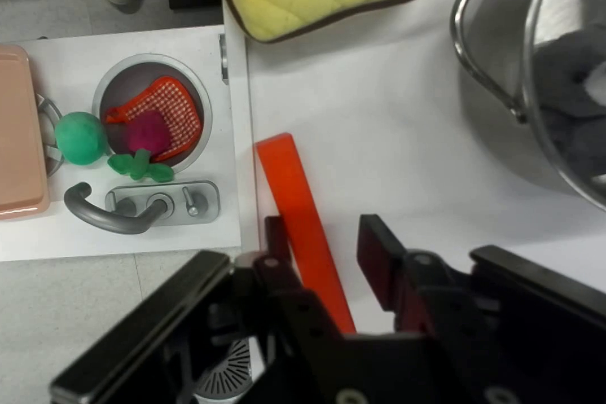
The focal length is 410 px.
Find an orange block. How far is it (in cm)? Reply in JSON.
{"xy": [290, 181], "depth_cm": 18.4}
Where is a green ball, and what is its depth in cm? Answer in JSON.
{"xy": [80, 137], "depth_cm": 51.3}
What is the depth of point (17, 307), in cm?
109.3
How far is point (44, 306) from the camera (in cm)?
109.1
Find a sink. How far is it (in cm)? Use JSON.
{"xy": [126, 88], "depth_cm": 57.5}
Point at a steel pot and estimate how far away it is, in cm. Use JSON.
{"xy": [562, 26], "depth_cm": 18.1}
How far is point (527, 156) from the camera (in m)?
0.19
